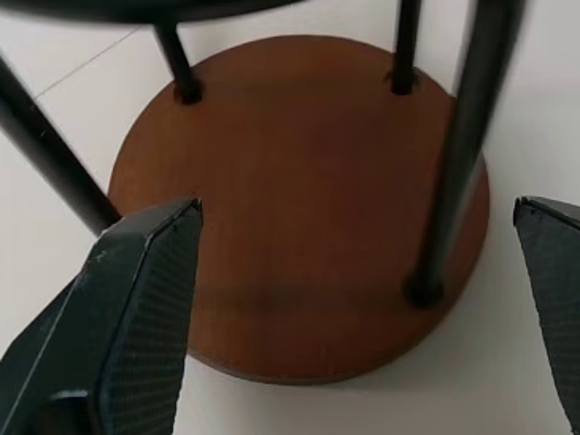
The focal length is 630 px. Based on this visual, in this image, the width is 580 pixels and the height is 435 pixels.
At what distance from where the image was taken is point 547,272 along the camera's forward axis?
94mm

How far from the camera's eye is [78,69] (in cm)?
22.2

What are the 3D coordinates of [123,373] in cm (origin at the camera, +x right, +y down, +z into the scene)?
(-1.7, 1.6, 6.5)

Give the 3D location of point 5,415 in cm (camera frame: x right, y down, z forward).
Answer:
(-2.7, 1.8, 6.0)

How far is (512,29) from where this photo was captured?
7.4cm

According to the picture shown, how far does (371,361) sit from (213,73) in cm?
10.7

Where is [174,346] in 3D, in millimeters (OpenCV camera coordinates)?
(-15, 17, 83)

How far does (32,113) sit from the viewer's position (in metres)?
0.09

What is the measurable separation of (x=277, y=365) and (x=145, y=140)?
0.280ft

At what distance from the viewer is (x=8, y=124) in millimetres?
89

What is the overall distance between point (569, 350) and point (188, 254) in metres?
0.06

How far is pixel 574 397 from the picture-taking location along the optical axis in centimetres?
8.5

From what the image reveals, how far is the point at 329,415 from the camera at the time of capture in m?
0.15

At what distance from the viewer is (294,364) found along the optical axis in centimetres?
15.2

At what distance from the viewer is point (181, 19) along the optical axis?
0.06m
